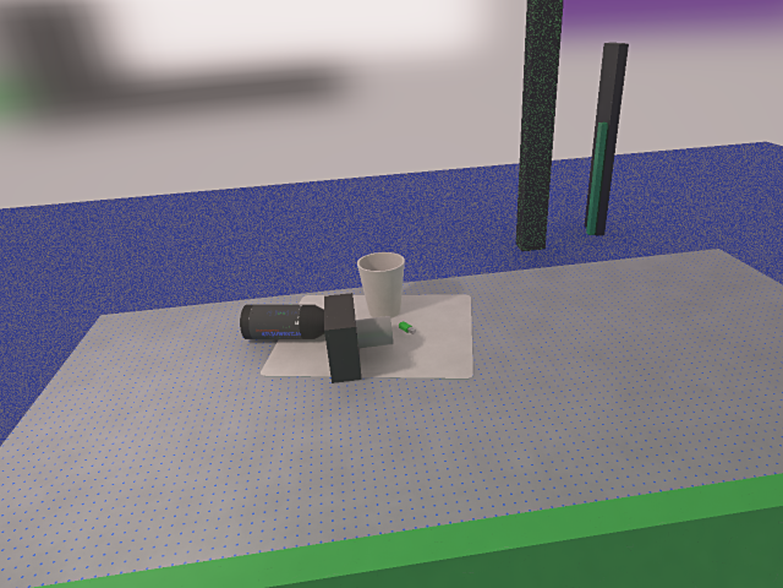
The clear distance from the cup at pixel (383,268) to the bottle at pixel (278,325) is 6 cm.
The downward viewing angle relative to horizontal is 27 deg.
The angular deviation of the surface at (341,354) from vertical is 0 deg.
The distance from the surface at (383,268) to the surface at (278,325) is 22 cm.
